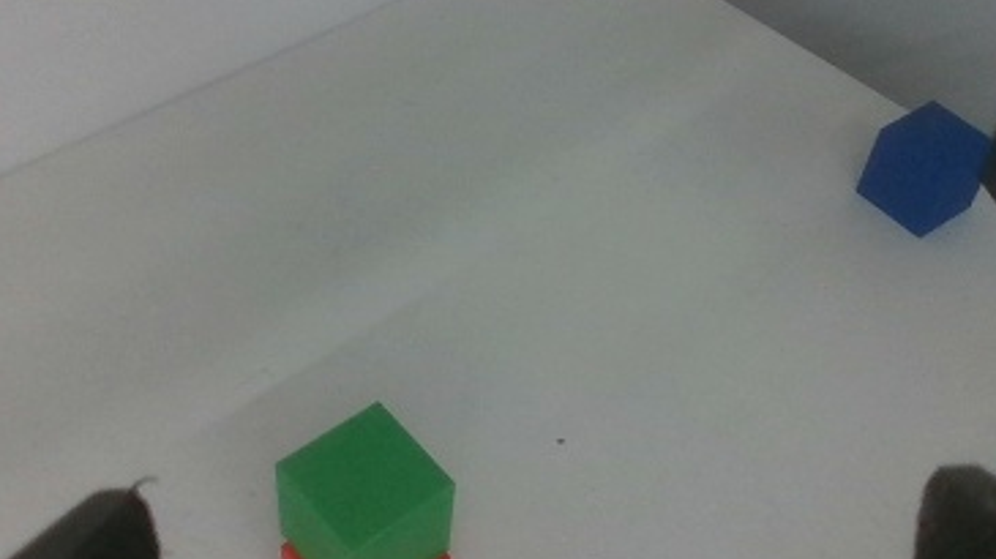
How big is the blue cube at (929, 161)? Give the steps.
Actual span ≈ 6.9 cm
Endpoints: (892, 217), (959, 117)
Apparent span = sqrt((959 - 892)^2 + (217 - 117)^2) = 120 px
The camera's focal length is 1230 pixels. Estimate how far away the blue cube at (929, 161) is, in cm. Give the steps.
Depth = focal length * actual span / apparent span = 1230 * 6.9 / 120 = 70.7 cm
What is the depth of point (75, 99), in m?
0.735
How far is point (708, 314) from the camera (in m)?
0.684
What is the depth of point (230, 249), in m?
0.711
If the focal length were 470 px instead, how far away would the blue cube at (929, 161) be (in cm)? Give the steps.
Depth = focal length * actual span / apparent span = 470 * 6.9 / 120 = 27.0 cm
